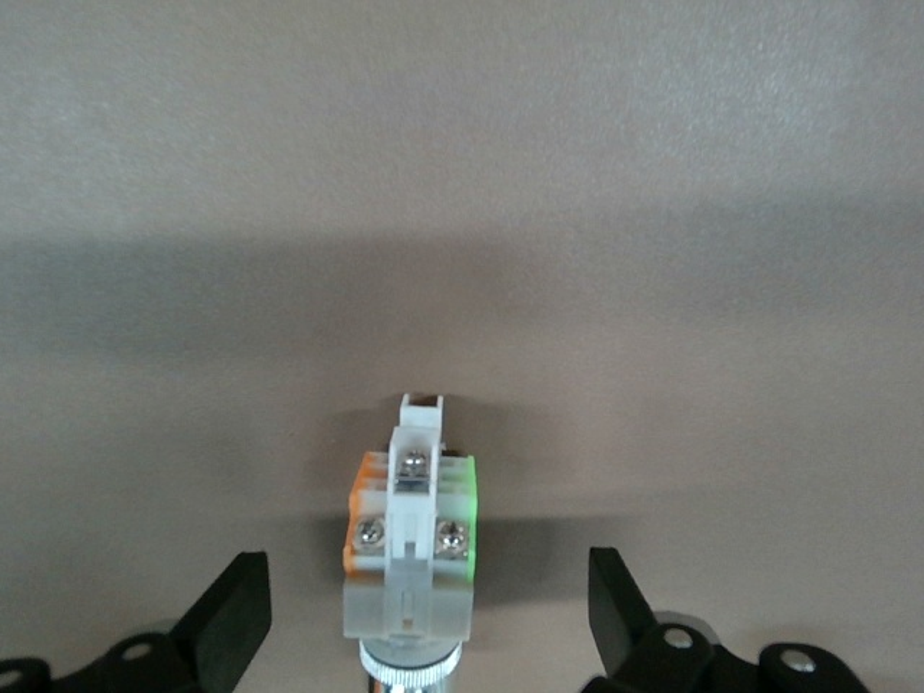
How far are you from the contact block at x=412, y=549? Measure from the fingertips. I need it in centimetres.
4.4 cm
